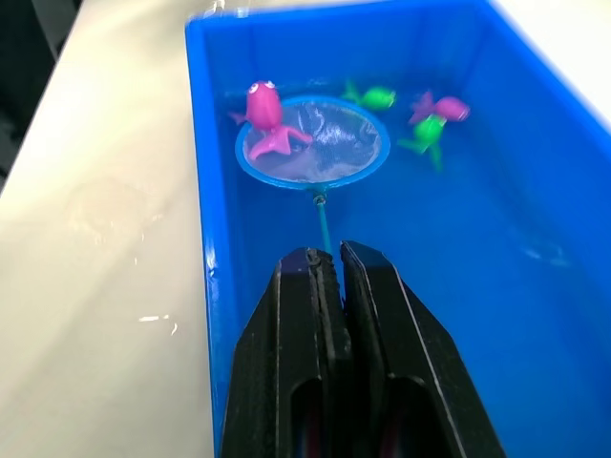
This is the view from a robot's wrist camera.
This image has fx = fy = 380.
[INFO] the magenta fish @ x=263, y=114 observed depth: 19 cm
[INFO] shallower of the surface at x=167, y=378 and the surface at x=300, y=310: The surface at x=300, y=310
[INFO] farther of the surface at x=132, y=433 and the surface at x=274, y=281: The surface at x=132, y=433
